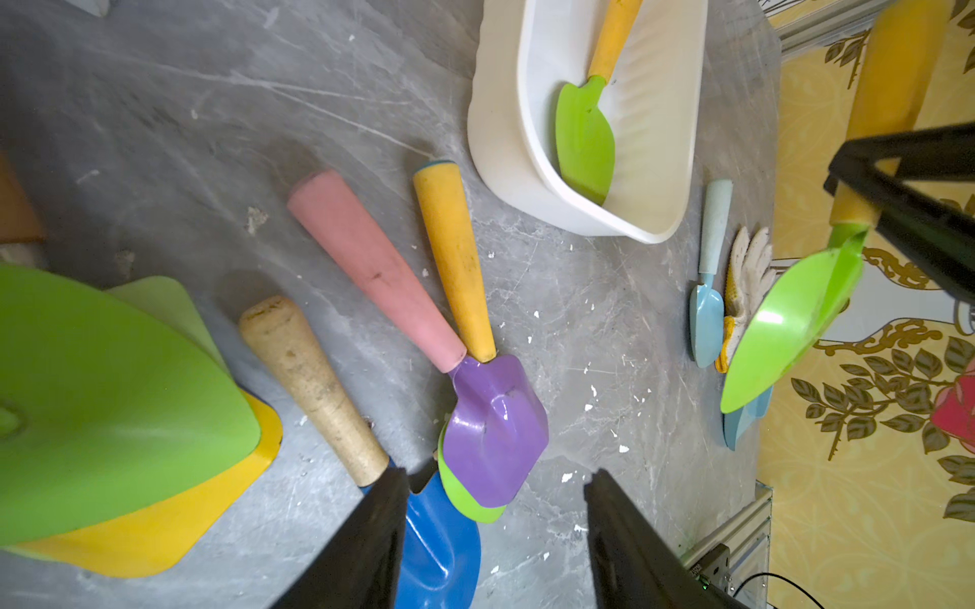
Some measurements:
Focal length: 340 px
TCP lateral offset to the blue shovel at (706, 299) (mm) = right by 252
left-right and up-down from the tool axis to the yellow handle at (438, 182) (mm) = left by 25, up by 58
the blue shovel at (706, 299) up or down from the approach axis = down
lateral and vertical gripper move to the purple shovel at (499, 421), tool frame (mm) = right by 6, down by 55
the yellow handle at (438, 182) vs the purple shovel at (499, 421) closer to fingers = purple shovel
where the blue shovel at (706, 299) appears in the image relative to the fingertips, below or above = above
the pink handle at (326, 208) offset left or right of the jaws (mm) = left by 67
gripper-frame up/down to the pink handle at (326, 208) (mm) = up by 55
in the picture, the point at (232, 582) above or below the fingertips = below
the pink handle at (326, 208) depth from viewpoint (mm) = 140
